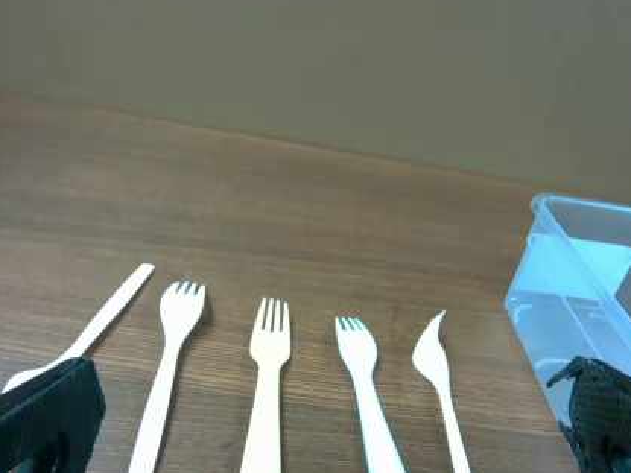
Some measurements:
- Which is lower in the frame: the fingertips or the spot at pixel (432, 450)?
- The spot at pixel (432, 450).
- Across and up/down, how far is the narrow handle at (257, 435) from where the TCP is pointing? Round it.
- 0.04 meters left, 0.16 meters down.
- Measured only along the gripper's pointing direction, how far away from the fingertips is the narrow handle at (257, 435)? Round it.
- 0.11 meters.
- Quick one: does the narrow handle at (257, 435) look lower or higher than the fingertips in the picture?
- Lower.
